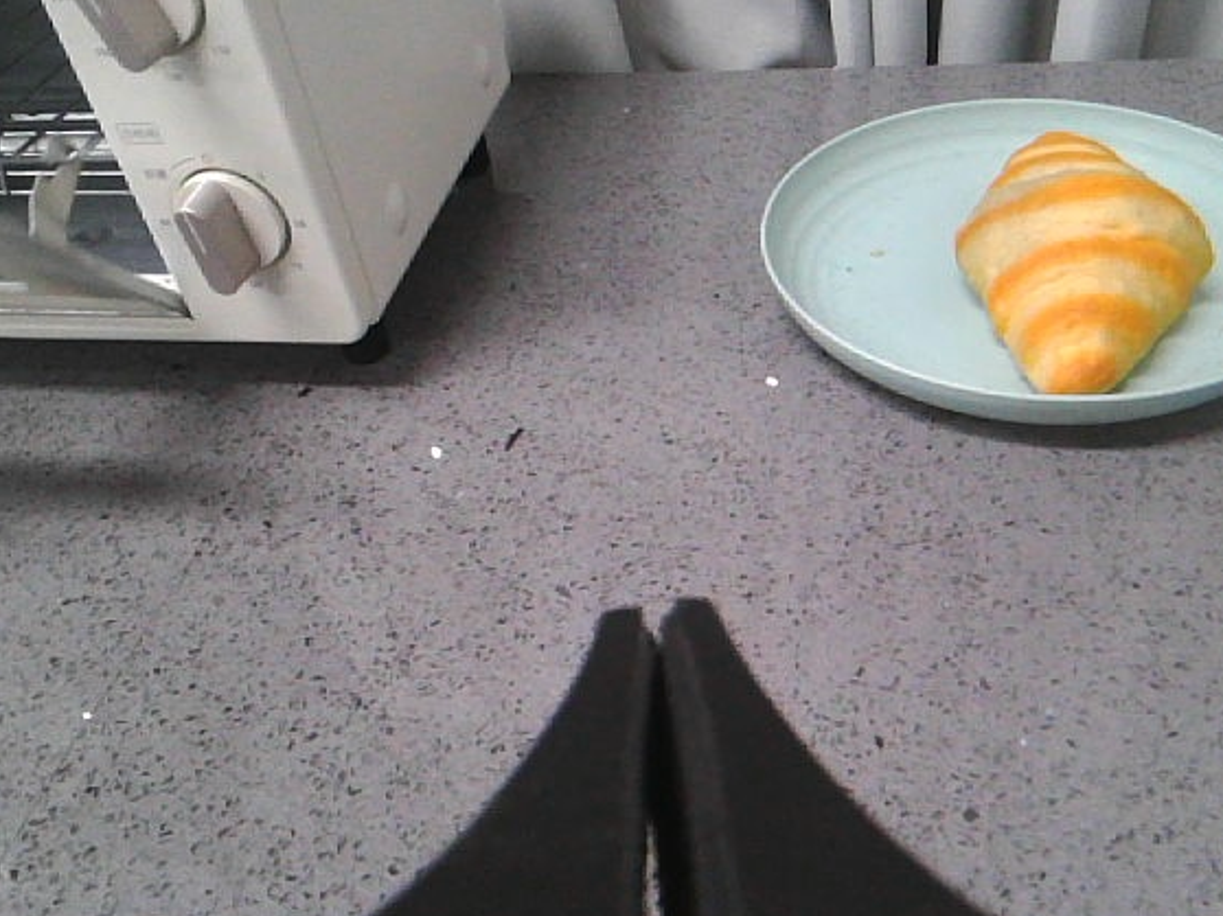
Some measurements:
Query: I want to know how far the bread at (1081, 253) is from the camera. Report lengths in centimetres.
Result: 35.4 cm
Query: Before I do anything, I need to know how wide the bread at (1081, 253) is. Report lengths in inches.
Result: 3.2 in
